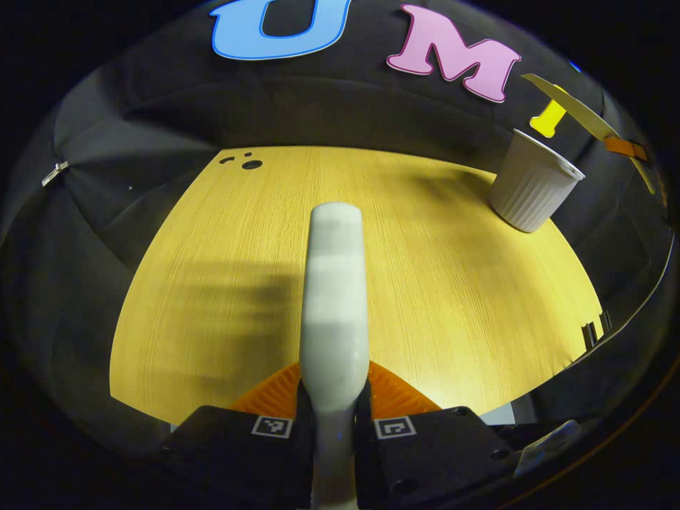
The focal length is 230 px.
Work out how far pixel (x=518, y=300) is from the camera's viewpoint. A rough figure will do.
31 cm
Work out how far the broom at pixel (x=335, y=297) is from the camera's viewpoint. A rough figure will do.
12 cm
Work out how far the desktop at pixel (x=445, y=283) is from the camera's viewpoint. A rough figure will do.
32 cm
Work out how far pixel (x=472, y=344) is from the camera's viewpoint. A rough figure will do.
26 cm
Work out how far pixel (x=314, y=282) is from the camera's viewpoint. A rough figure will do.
12 cm
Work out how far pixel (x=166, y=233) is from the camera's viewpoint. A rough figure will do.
34 cm
